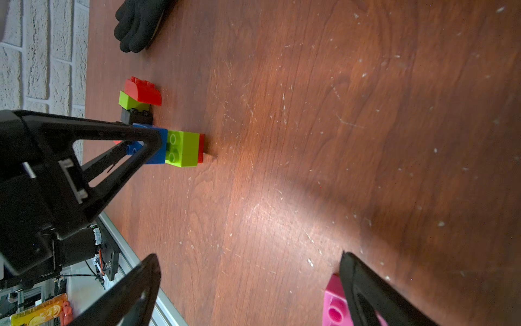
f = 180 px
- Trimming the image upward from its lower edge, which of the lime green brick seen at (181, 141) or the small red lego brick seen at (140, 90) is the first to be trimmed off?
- The lime green brick.
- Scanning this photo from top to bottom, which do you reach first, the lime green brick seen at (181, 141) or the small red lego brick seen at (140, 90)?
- The small red lego brick.
